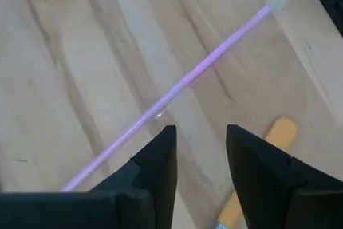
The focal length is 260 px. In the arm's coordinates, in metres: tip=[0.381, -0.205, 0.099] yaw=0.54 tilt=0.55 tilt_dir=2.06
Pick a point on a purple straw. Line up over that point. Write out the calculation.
Purple straw: pixel (176, 88)
Where the gripper would land: (185, 137)
Gap right in the picture ≈ -0.007 m
Gap up in the picture ≈ 0.039 m
Picture right, in the arm's axes = (cos(yaw), sin(yaw)) = (cos(0.54), sin(0.54)) = (0.858, 0.514)
Picture up, in the arm's axes = (-sin(yaw), cos(yaw)) = (-0.514, 0.858)
Move = gap right · picture right + gap up · picture up = -0.007 · (0.858, 0.514) + 0.039 · (-0.514, 0.858) = (-0.026, 0.030) m
Goal = tip + move = (0.381, -0.205) + (-0.026, 0.030) = (0.355, -0.175) m
Distance to move = √((-0.026)² + 0.030²) = 0.040 m
Lined up before moving (within 0.02 m)? 0.040 ≥ 0.02, so no
